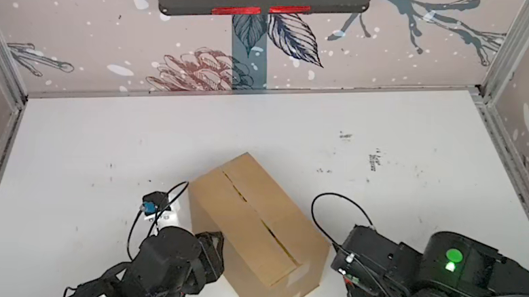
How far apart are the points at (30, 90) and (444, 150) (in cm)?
102.1
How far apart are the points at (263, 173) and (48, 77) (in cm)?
66.1
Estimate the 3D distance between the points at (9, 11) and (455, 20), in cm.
100.4
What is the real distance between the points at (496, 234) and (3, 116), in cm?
115.7
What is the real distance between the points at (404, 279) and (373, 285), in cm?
3.7
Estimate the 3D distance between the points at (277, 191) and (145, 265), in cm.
34.0
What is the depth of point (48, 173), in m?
1.084
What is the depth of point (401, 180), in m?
1.070
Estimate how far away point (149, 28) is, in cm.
113.9
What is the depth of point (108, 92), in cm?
126.6
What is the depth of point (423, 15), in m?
1.128
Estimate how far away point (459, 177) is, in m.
1.077
